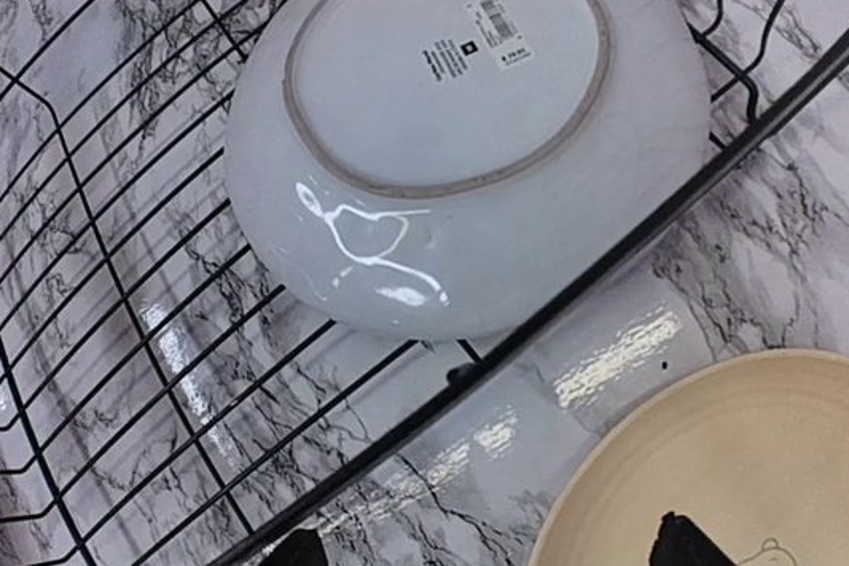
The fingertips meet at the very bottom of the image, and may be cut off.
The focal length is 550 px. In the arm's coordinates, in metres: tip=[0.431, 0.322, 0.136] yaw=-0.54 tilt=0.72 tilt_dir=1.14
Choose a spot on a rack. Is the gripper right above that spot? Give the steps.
Rack: at (61, 251)
Going straight down, the gripper lands at: (512, 481)
Gap right in the image: about -0.263 m
Gap up in the image: about 0.110 m
Image right, in the arm's axes = (cos(yaw), sin(yaw)) = (cos(-0.54), sin(-0.54)) = (0.858, -0.514)
Image up, in the arm's axes = (-sin(yaw), cos(yaw)) = (0.514, 0.858)
Move = gap right * image right + gap up * image up = -0.263 * (0.858, -0.514) + 0.110 * (0.514, 0.858) = (-0.169, 0.230) m
Goal = tip + move = (0.431, 0.322) + (-0.169, 0.230) = (0.262, 0.552) m
Length of the move = sqrt((-0.169)^2 + 0.230^2) = 0.285 m
Lined up (within 0.02 m)? 0.285 >= 0.02, so no
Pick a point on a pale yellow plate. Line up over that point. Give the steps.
Pale yellow plate: at (800, 458)
Going straight down, the gripper lands at: (512, 481)
Gap right in the image: about 0.122 m
Gap up in the image: about 0.002 m
Image right, in the arm's axes = (cos(yaw), sin(yaw)) = (cos(-0.54), sin(-0.54)) = (0.858, -0.514)
Image up, in the arm's axes = (-sin(yaw), cos(yaw)) = (0.514, 0.858)
Move = gap right * image right + gap up * image up = 0.122 * (0.858, -0.514) + 0.002 * (0.514, 0.858) = (0.106, -0.061) m
Goal = tip + move = (0.431, 0.322) + (0.106, -0.061) = (0.537, 0.261) m
Length of the move = sqrt(0.106^2 + (-0.061)^2) = 0.122 m
Lined up already (within 0.02 m)? 0.122 >= 0.02, so no
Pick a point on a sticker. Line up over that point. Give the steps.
Sticker: at (499, 31)
Going straight down, the gripper lands at: (512, 481)
Gap right in the image: about 0.001 m
Gap up in the image: about 0.168 m
Image right, in the arm's axes = (cos(yaw), sin(yaw)) = (cos(-0.54), sin(-0.54)) = (0.858, -0.514)
Image up, in the arm's axes = (-sin(yaw), cos(yaw)) = (0.514, 0.858)
Move = gap right * image right + gap up * image up = 0.001 * (0.858, -0.514) + 0.168 * (0.514, 0.858) = (0.087, 0.144) m
Goal = tip + move = (0.431, 0.322) + (0.087, 0.144) = (0.518, 0.466) m
Length of the move = sqrt(0.087^2 + 0.144^2) = 0.168 m
Lined up already (within 0.02 m)? 0.168 >= 0.02, so no
